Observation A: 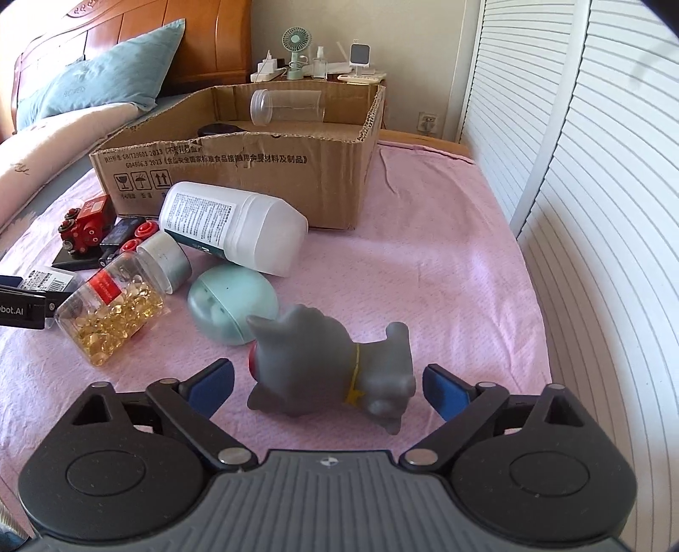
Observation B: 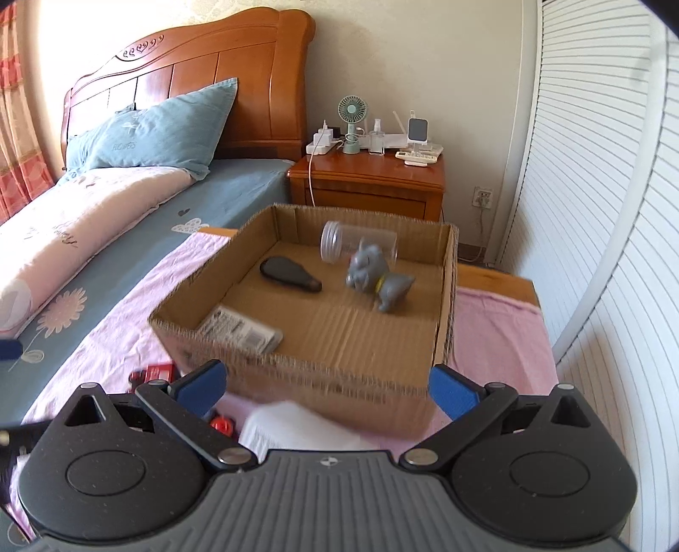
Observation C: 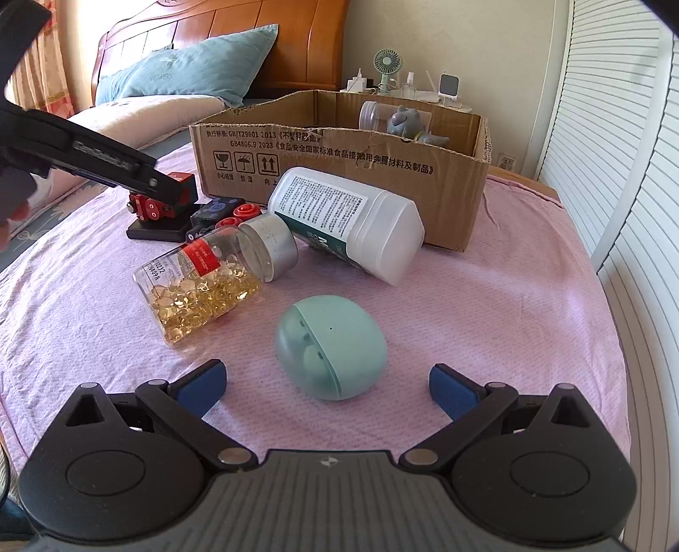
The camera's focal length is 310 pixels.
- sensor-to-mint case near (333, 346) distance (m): 0.136
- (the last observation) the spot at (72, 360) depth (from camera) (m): 0.147
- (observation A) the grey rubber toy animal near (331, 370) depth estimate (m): 0.115
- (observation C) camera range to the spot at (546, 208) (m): 0.301
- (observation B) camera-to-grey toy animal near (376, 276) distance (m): 0.323
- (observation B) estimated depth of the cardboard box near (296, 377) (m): 0.218
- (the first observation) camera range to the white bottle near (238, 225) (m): 0.164
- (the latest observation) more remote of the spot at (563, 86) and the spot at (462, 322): spot at (563, 86)
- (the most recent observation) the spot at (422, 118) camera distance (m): 0.343
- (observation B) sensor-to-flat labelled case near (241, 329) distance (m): 0.309
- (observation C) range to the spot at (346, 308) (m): 0.154
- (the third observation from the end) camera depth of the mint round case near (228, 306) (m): 0.169
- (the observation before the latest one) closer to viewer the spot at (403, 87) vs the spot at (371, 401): spot at (371, 401)
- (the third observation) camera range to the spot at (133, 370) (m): 0.148
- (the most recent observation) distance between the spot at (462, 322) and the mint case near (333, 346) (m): 0.091
